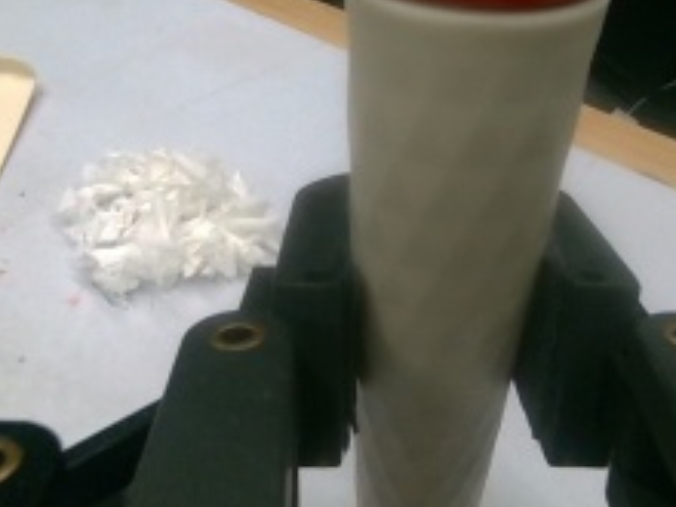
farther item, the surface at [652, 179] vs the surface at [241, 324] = the surface at [652, 179]
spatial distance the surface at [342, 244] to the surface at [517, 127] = 1.1in
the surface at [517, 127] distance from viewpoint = 2.6in
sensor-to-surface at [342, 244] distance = 3.3in
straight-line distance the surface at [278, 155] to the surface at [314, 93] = 3.3in
